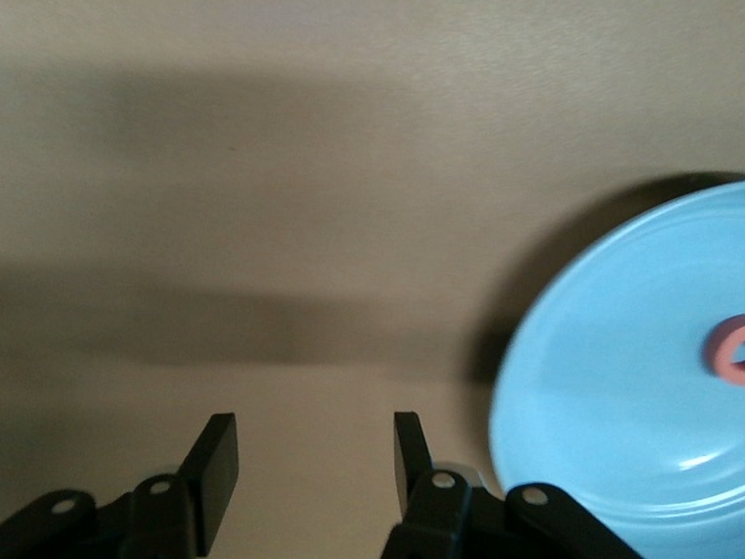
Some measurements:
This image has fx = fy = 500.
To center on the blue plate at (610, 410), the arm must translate right.
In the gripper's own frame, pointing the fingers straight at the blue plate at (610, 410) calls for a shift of 14 cm to the right and 2 cm down.
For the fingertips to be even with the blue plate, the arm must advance 7 cm.
